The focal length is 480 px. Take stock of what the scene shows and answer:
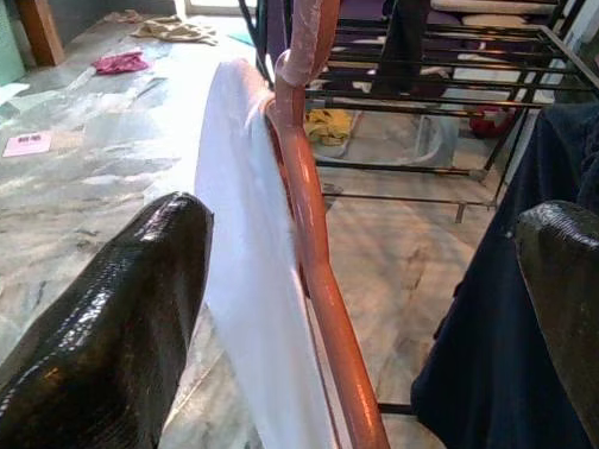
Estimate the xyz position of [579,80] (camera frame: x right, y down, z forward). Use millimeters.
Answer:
(502, -259, 823)

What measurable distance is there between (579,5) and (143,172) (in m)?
1.179

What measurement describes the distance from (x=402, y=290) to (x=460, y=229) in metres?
0.275

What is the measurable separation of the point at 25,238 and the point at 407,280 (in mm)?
945

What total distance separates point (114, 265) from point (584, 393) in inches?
3.07

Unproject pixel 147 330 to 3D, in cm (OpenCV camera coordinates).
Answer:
(-2.2, 1.5, 7.1)

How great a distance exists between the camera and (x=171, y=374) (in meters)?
0.082

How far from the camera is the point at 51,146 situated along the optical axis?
1.559 meters

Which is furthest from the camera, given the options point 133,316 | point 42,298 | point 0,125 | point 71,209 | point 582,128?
point 0,125

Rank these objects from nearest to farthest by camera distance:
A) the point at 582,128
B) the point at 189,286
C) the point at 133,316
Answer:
the point at 133,316
the point at 189,286
the point at 582,128

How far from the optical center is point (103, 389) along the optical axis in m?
0.061

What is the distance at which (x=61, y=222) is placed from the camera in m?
1.278

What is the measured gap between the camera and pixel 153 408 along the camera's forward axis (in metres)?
0.074

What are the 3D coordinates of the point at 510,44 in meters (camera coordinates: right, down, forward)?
(0.457, -0.390, 1.001)

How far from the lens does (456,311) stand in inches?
19.84

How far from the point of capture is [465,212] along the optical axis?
4.219 feet

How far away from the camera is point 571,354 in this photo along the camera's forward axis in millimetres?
82

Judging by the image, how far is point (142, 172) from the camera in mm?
1448

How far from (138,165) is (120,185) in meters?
0.106

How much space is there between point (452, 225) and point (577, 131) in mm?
991

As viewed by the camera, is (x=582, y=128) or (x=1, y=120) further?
(x=1, y=120)

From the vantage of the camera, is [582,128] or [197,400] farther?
[197,400]

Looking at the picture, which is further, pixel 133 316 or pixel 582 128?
pixel 582 128
